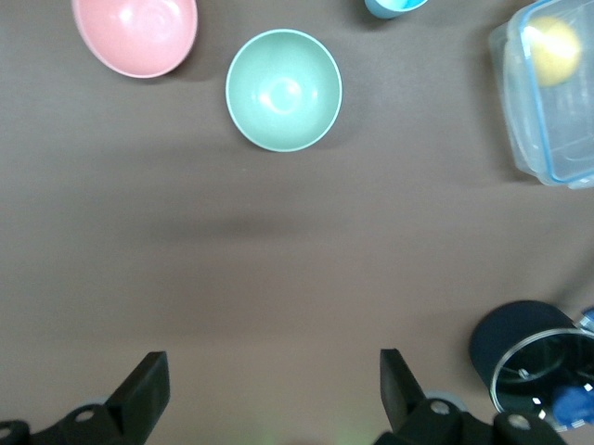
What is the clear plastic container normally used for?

It is normally used for storing food or other small items.

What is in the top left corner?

A pink bowl.

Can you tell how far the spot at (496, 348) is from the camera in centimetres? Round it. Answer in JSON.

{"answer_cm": 51}

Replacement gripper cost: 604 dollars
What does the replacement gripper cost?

The replacement gripper costs 604 dollars.

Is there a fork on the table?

No, there is no fork in view.

